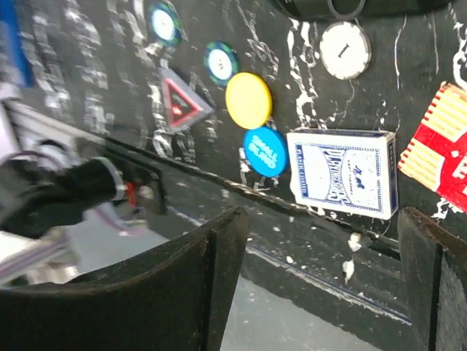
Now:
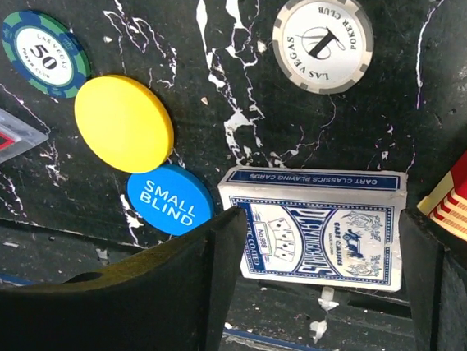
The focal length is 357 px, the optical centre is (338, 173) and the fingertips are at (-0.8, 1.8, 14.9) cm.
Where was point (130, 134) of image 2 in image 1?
[250, 105]
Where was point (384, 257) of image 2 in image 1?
[377, 188]
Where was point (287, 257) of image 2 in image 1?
[321, 187]
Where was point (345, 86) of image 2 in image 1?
[356, 74]
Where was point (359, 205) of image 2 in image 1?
[361, 147]
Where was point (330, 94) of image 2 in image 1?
[350, 80]
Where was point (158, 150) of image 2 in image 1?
[262, 115]
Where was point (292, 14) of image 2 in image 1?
[329, 35]
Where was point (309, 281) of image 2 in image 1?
[334, 207]
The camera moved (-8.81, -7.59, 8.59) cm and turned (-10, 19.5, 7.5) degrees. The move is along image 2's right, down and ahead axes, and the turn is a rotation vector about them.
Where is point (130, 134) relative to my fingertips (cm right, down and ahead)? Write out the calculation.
Same point in image 1: (250, 105)
Lens distortion: small
Corrected for the turn = (250, 105) rotated by (10, -19.5, -7.5) degrees = (78, 43)
Shift in y = 43 - 134 = -91 px
Pixels from centre = 43 - 173 = -130 px
Depth = (focal length * move down - pixels from centre * move ahead) / shift = (357 * (-7.59) - (-130) * 8.59) / (-91) = (-2709.63 - (-1116.7)) / (-91) = -1592.93 / (-91) = 17.5 cm
Right of the camera = (x - centre x) * depth / focal length = (130 - 338) * 17.5 / 357 = -10.2 cm
Down from the camera = (y - centre y) * depth / focal length = (134 - 173) * 17.5 / 357 = -1.9 cm
Offset = (right, down, depth) - fingertips = (-10.2, -1.9, 17.5) - (-0.8, 1.8, 14.9) = (-9.4, -3.7, 2.6) cm
Is that point where the fingertips would close? no
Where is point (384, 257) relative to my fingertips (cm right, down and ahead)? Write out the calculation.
Same point in image 1: (377, 188)
Lens distortion: small
Corrected for the turn = (377, 188) rotated by (10, -19.5, -7.5) degrees = (251, 127)
Shift in x = 251 - 384 = -133 px
Pixels from centre = 251 - 338 = -87 px
Depth = (focal length * move right - pixels from centre * move ahead) / shift = (357 * (-8.81) - (-87) * 8.59) / (-133) = (-3145.17 - (-747.33)) / (-133) = -2397.84 / (-133) = 18.0 cm
Right of the camera = (x - centre x) * depth / focal length = (384 - 338) * 18.0 / 357 = 2.3 cm
Down from the camera = (y - centre y) * depth / focal length = (257 - 173) * 18.0 / 357 = 4.2 cm
Offset = (right, down, depth) - fingertips = (2.3, 4.2, 18.0) - (-0.8, 1.8, 14.9) = (3.1, 2.4, 3.1) cm
Is that point where the fingertips would close? no
